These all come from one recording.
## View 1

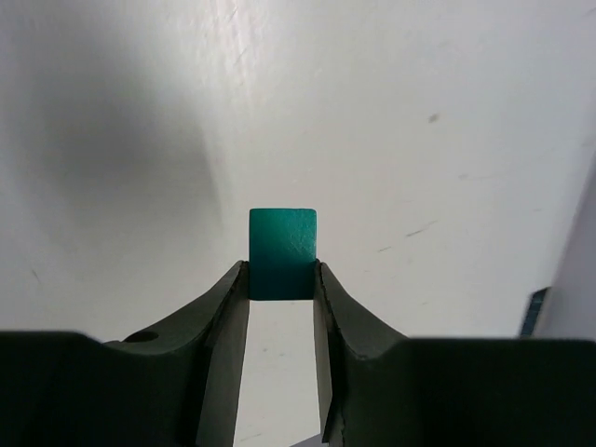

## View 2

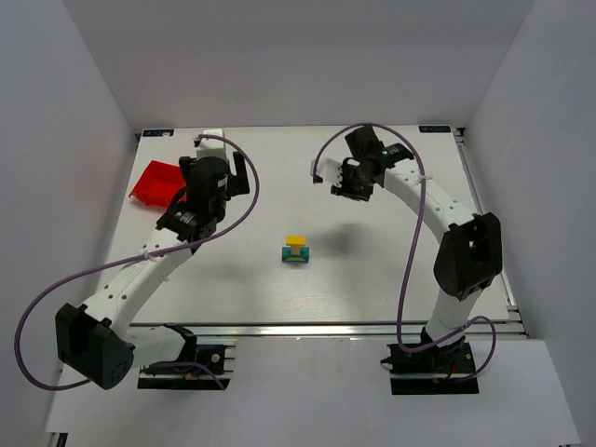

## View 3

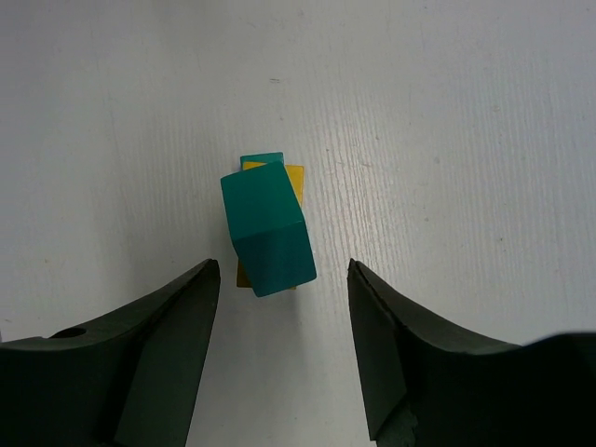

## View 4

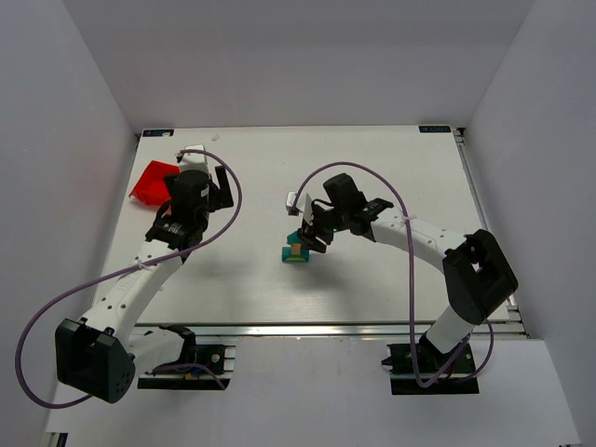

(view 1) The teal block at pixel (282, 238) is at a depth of 14 cm.
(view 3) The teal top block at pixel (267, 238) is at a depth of 12 cm.
